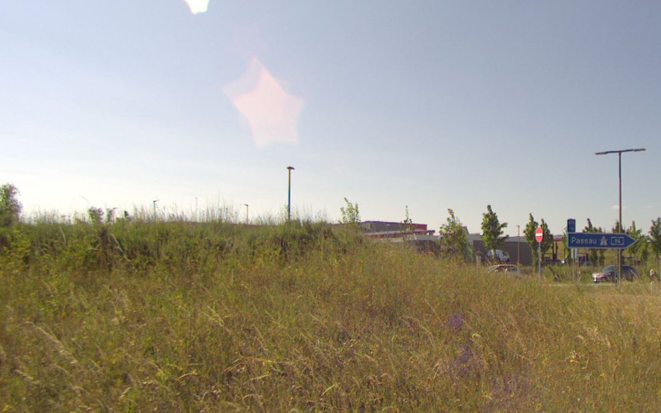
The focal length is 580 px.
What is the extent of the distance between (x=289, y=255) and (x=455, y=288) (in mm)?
2601

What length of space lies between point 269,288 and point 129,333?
2.48 m

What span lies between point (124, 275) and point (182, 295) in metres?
1.62

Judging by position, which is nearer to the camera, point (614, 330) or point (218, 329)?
point (218, 329)

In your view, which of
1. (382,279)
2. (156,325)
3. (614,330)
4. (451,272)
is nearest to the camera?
(156,325)

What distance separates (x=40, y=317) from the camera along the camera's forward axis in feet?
20.1

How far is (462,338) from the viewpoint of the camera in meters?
6.75

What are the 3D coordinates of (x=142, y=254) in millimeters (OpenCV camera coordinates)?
(-2306, 578, 7555)

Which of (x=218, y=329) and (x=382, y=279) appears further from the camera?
(x=382, y=279)

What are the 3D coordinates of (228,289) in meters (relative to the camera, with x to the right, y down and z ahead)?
(-1.21, 0.97, 7.17)

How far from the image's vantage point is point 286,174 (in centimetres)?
3688

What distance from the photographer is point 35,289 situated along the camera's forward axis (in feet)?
20.6

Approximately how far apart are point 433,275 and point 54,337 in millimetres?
5180

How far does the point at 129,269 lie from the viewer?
26.4ft

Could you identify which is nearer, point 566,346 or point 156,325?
point 156,325

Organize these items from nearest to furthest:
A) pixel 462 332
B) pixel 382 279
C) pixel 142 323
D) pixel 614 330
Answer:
pixel 142 323
pixel 462 332
pixel 614 330
pixel 382 279

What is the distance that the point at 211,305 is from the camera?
6.53 meters

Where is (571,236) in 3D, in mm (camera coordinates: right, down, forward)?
(12100, 1415, 28099)

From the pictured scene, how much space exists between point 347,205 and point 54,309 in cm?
4551

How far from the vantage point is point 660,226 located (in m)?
74.4

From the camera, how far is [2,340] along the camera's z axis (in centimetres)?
571

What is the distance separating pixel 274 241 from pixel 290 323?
104 inches

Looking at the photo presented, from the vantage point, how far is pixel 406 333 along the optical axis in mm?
6851
